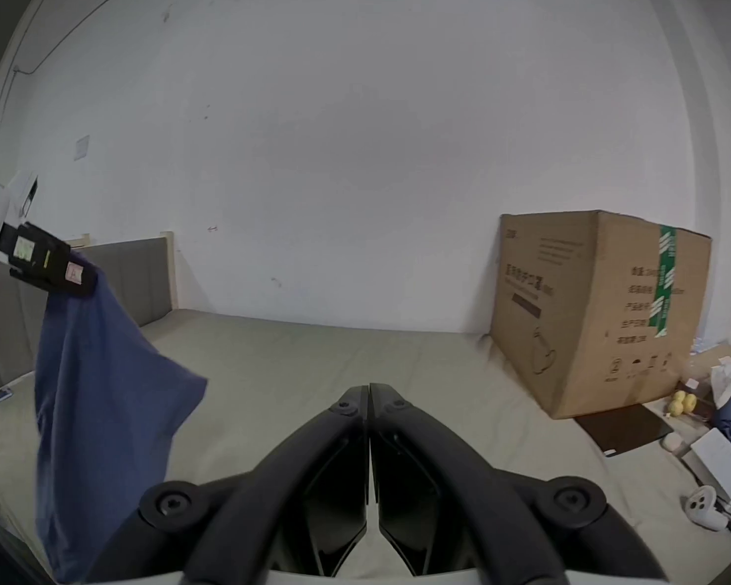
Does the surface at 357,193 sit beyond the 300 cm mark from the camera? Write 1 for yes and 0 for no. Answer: 0
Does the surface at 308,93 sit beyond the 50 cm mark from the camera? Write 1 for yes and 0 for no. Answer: 1
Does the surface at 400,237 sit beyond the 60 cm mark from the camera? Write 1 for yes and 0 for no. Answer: 1
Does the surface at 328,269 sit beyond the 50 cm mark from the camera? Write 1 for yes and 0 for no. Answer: 1
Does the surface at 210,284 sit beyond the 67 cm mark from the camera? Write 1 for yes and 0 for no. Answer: 1
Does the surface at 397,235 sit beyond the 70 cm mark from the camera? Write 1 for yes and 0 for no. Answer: 1
